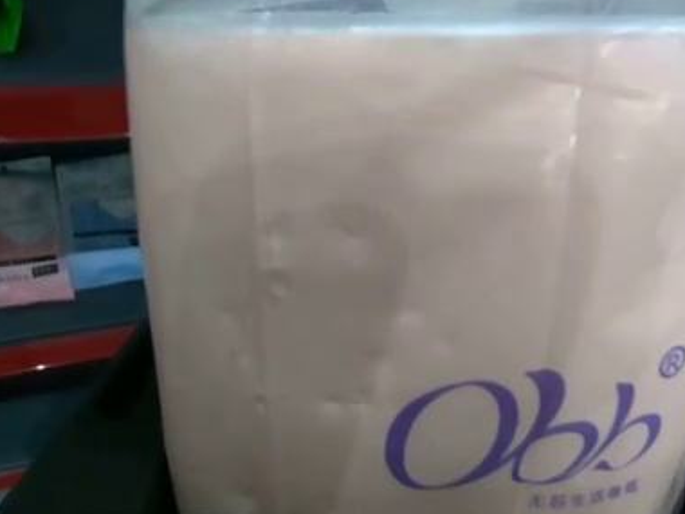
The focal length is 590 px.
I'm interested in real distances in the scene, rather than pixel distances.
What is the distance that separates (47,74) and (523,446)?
45.4cm

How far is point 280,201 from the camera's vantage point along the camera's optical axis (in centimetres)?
6.1

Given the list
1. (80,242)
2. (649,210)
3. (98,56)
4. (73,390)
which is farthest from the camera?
(73,390)

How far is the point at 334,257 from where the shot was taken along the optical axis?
0.063 m

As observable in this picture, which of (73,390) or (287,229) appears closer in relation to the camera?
(287,229)

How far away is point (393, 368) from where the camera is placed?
6.6 cm

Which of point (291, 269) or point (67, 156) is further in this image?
point (67, 156)

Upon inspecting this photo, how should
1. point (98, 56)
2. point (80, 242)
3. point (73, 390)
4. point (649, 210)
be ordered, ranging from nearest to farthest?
point (649, 210) < point (98, 56) < point (80, 242) < point (73, 390)

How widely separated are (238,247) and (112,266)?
78.6 centimetres

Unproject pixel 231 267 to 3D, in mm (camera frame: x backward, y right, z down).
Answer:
(-64, -12, 1)

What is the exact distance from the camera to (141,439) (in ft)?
0.259

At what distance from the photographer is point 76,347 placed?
77.4 centimetres

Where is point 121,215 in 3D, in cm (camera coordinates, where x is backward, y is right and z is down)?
(-82.2, -30.5, -5.7)

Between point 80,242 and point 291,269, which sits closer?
point 291,269

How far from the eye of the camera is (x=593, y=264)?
0.202 ft

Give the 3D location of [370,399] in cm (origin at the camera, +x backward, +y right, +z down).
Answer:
(-6.8, 0.3, 1.6)

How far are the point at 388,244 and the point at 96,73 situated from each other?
44.4 cm

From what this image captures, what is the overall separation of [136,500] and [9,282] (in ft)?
2.551

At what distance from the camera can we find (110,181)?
853 millimetres

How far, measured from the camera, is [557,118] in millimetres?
57

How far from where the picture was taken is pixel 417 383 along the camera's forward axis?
0.218 ft
